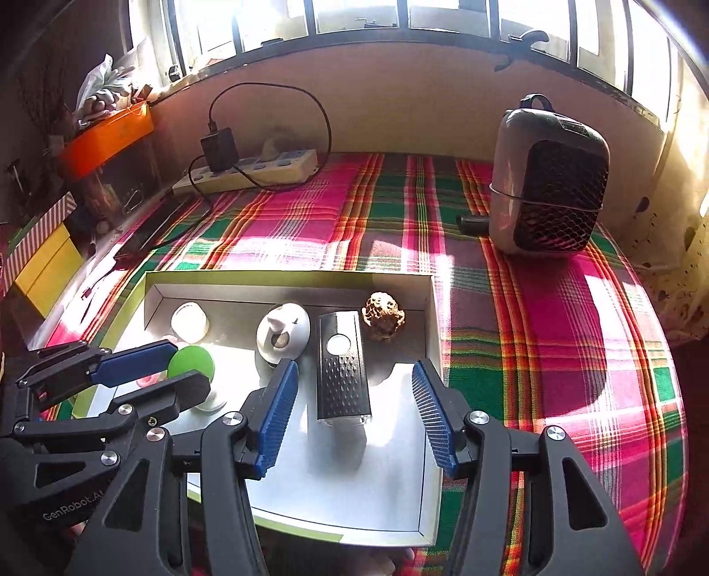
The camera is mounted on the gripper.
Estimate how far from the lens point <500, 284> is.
19.9 cm.
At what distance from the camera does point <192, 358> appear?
13.9 cm.
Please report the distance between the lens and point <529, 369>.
14.8 cm.
